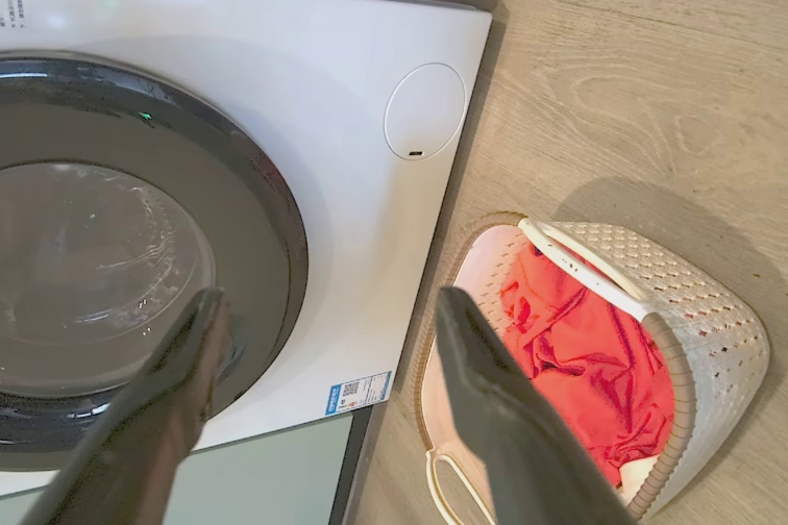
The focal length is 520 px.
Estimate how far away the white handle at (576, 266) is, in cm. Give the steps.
Physical span ~ 10.3 cm
Endpoints: (519, 222), (643, 317)
Apparent span = sqrt((643 - 519)**2 + (317 - 222)**2) = 156 px
Depth = focal length * physical span / apparent span = 520 * 10.3 / 156 = 34.3 cm
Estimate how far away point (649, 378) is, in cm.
39.1
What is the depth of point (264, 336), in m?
0.627
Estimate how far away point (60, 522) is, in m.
0.066
